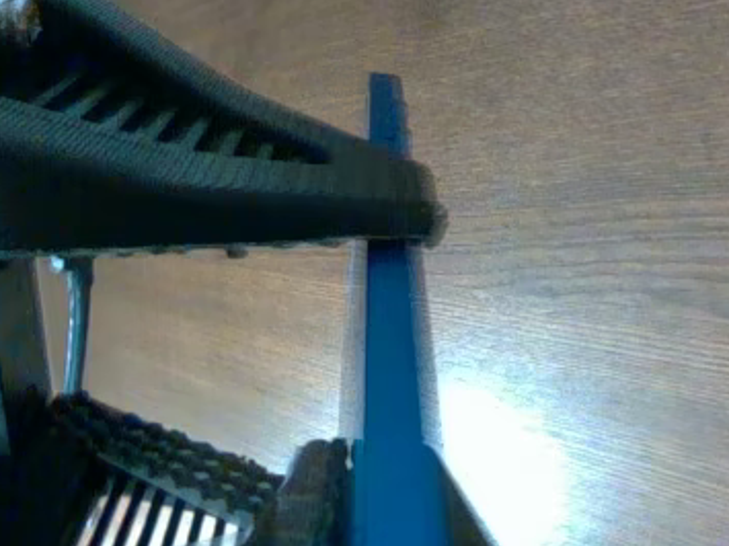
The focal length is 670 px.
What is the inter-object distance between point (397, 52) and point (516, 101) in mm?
75

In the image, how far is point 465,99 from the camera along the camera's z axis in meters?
0.297

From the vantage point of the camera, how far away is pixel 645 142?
0.789ft

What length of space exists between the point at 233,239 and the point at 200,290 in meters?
0.436

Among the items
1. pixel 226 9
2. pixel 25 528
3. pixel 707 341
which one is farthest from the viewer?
pixel 226 9

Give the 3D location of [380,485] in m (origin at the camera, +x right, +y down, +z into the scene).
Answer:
(0.002, 0.025, 0.079)

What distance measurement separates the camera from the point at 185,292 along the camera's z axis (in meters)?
0.516

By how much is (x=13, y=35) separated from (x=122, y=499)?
10.5cm

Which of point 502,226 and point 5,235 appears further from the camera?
point 502,226

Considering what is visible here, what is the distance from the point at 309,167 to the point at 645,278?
0.659 ft

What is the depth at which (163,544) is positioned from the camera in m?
0.138

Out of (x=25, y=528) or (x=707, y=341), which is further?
(x=707, y=341)

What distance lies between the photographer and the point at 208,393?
0.512m

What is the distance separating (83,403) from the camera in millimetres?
156

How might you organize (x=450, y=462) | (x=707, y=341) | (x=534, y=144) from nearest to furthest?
(x=707, y=341)
(x=534, y=144)
(x=450, y=462)

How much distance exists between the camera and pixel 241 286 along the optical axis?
1.501 ft

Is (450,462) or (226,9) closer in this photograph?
(450,462)

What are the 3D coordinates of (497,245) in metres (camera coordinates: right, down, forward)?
(0.060, -0.013, 0.296)

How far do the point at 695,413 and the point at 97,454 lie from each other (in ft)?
0.671

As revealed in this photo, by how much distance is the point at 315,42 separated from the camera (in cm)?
36.6

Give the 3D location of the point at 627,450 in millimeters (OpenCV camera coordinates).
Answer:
(105, 71, 267)

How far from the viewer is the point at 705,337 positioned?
0.776ft

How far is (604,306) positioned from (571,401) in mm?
45
